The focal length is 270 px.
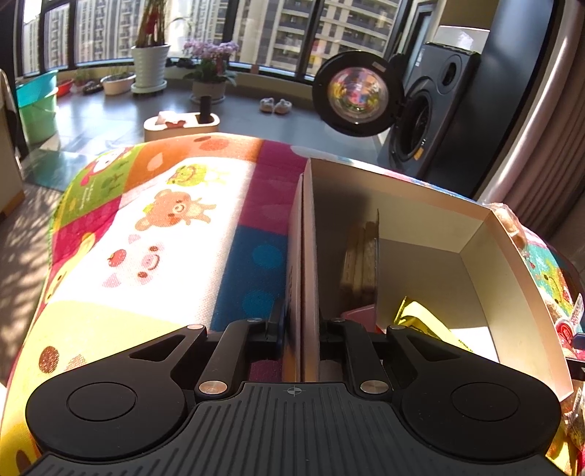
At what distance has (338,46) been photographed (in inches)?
71.18

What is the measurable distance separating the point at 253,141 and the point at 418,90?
1.167 meters

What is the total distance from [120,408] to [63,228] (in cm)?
47.8

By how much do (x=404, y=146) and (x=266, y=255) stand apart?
1.266m

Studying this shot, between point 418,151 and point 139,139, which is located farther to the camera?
point 139,139

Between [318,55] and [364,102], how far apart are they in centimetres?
97.8

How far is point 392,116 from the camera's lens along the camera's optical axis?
4.351 ft

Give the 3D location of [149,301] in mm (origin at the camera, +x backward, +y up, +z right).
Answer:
(-159, -39, -94)

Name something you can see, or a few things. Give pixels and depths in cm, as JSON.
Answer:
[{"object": "open cardboard box", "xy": [512, 264], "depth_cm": 18.7}, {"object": "yellow packet", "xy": [428, 322], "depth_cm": 17.3}]

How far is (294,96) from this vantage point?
205.3cm

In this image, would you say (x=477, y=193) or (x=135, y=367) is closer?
(x=135, y=367)

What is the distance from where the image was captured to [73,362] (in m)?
0.116

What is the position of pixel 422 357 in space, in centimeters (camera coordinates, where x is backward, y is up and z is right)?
(-6.9, -3.4, 3.9)

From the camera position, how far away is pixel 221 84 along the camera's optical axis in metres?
1.733

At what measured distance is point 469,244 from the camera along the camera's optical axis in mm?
250

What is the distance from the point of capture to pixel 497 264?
0.207 metres

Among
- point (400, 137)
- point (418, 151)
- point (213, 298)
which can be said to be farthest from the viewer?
point (400, 137)

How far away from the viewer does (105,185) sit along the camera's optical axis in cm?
34.5
